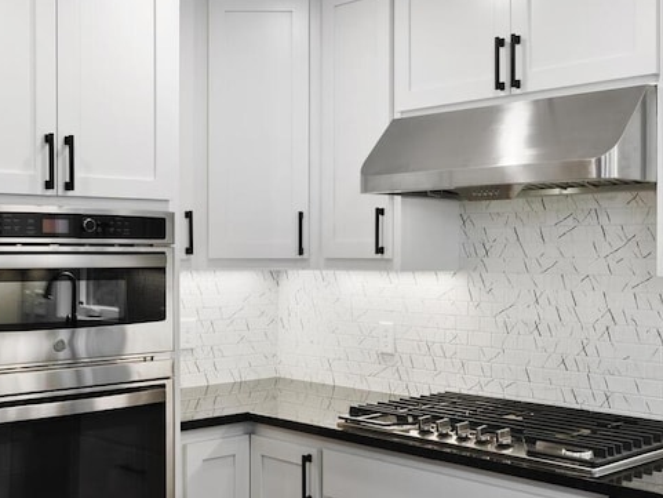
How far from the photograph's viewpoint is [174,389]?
2.92 m

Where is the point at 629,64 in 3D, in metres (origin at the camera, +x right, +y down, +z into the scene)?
(0.84, -0.52, 2.60)

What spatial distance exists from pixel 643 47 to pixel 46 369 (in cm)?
191

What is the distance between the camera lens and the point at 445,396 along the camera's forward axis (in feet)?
10.9

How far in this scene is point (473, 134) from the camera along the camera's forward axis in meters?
2.90

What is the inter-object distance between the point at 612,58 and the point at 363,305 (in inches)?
61.0

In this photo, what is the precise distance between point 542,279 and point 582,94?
72 cm

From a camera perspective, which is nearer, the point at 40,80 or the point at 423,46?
the point at 40,80

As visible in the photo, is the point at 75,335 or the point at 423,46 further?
the point at 423,46

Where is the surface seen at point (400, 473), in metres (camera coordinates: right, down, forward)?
(0.21, 0.68, 2.76)

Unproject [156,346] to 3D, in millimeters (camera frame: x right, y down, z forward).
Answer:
(-542, 304, 2863)

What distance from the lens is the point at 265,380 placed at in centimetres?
409

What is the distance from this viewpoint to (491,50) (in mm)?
2960

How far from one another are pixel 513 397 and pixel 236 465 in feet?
3.34

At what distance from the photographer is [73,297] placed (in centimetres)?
267

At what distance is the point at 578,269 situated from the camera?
3.07 meters

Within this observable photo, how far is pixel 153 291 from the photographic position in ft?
9.37

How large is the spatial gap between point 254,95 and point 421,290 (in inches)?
39.0

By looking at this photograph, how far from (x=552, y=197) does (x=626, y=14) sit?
0.73 metres

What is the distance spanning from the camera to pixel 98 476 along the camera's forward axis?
2.73 meters
